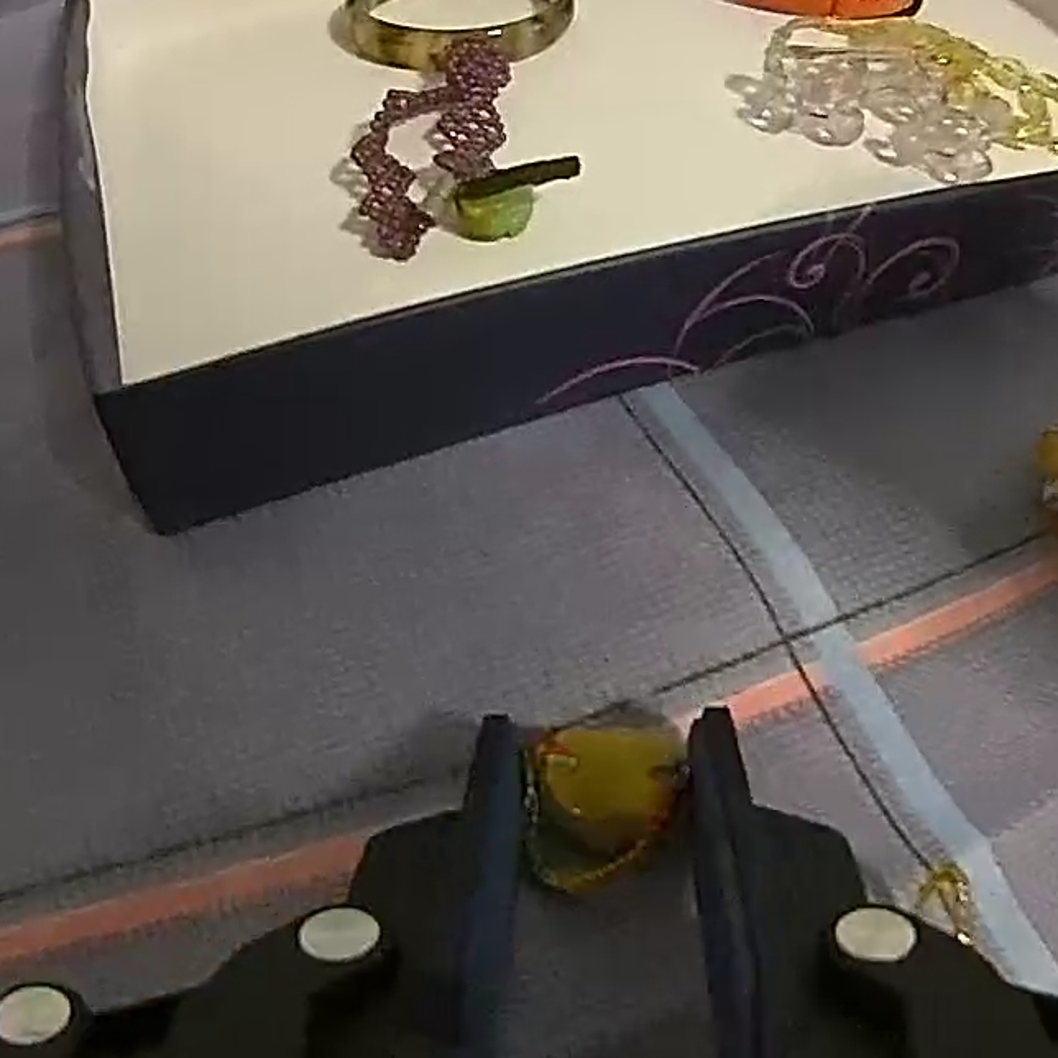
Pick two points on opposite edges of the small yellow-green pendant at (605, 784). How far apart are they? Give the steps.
Real size ≈ 2.1 cm
Edge pixels: (605, 720), (605, 884)
Size in the image = 884 - 720 = 164 px
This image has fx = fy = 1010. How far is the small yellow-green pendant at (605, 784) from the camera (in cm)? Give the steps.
Distance = focal length · real size / size in the image = 1010 · 2.1 / 164 = 12.9 cm
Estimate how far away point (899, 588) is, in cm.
15.0
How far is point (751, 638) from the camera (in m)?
0.14
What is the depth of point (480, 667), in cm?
13.8
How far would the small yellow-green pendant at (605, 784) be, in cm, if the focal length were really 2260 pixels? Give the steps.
Distance = focal length · real size / size in the image = 2260 · 2.1 / 164 = 28.9 cm
